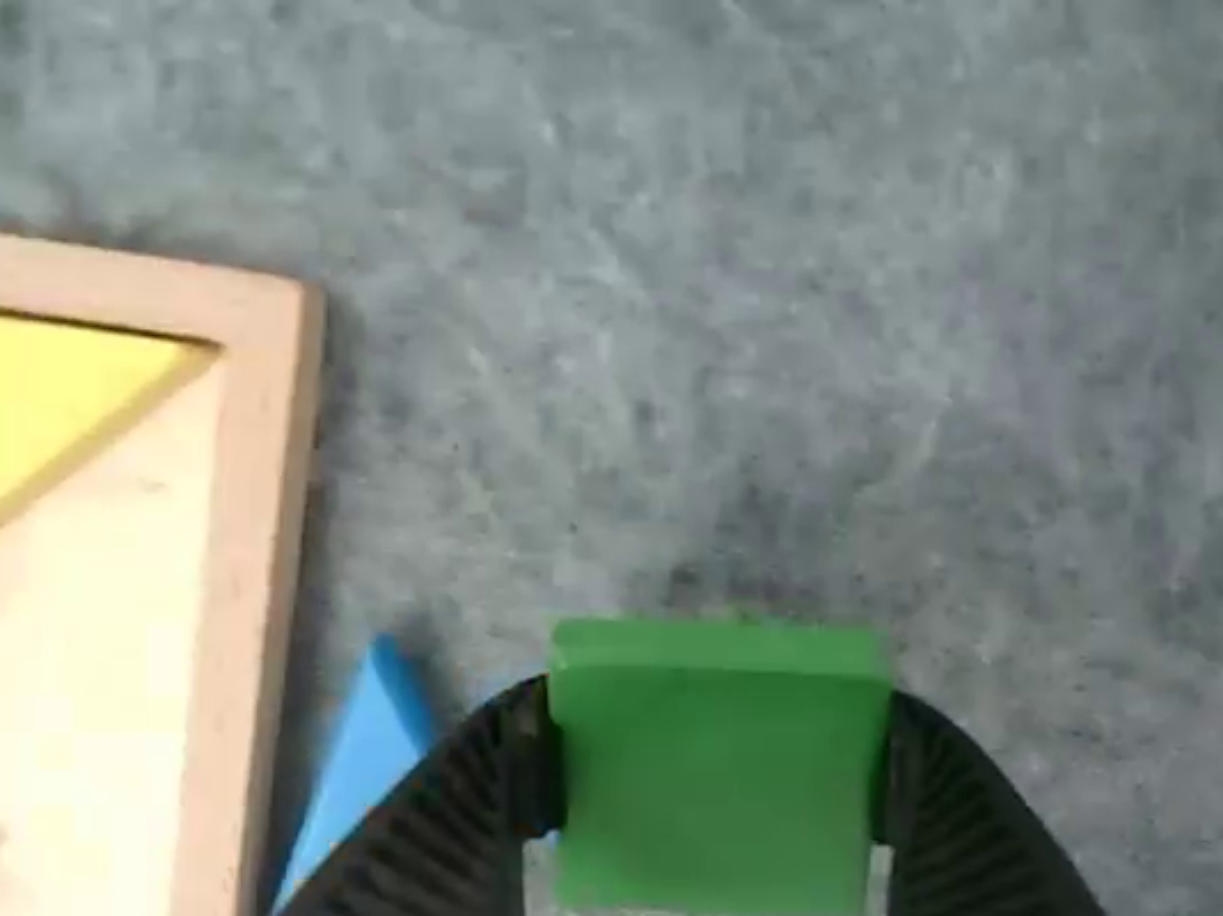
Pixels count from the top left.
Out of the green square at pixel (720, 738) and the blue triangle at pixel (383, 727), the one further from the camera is the blue triangle.
